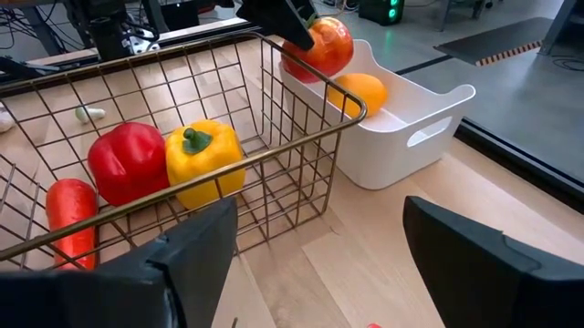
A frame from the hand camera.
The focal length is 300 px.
Prompt: What is the Euclidean distance from the gripper fingertips to the red pepper at <126, 158>?
(A) 0.237 m (B) 0.108 m
Response: A

Prompt: gripper to the yellow pepper at <203, 147>: go left or go right?
(A) left (B) right
Response: A

Prompt: Moving forward 0.4 m along where it's aimed, does the hand stay short of the yellow pepper at <203, 147>?
(A) Yes (B) No
Response: B

